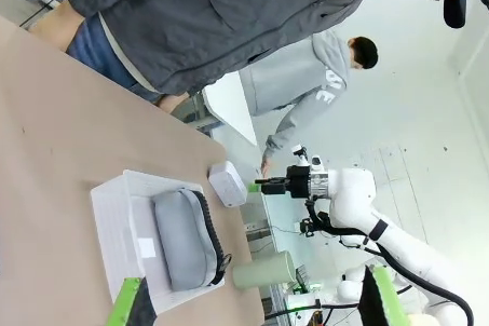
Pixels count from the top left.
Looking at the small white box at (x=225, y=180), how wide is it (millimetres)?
~79 millimetres

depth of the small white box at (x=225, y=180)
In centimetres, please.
~109.7 centimetres

